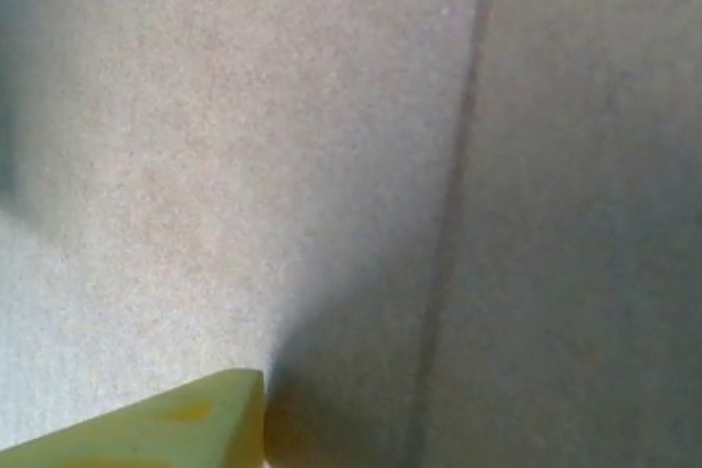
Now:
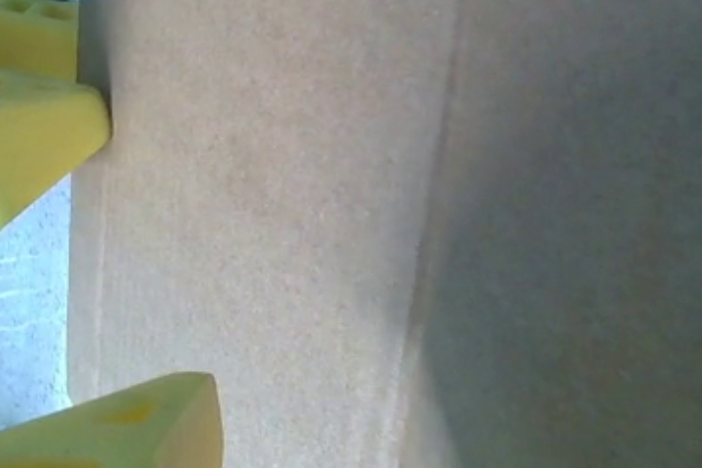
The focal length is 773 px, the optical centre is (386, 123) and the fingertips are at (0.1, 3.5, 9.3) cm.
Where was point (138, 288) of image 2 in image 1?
[23, 355]
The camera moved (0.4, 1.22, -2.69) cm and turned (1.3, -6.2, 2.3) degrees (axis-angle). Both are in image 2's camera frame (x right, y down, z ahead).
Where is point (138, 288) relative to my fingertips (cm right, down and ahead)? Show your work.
In image 1: (23, 355)
Lens distortion: small
Without the rotation = (23, 355) rotated by (-1.3, 6.2, -2.3) degrees = (128, 376)
Disparity in y = 376 − 288 = 88 px
Pixels from centre = 376 − 123 = 253 px
Depth = (focal length × move down − pixels from centre × move ahead) / disparity = (773 × 1.22 − 253 × (-2.69)) / 88 = (943.06 − (-680.57)) / 88 = 1623.63 / 88 = 18.5 cm
Right of the camera = (x − centre x) × depth / focal length = (138 − 386) × 18.5 / 773 = -5.9 cm
Down from the camera = (y − centre y) × depth / focal length = (288 − 123) × 18.5 / 773 = 3.9 cm
Offset = (right, down, depth) − fingertips = (-5.9, 3.9, 18.5) − (0.1, 3.5, 9.3) = (-6.0, 0.4, 9.2) cm
Would closing now pinch that exact spot? no
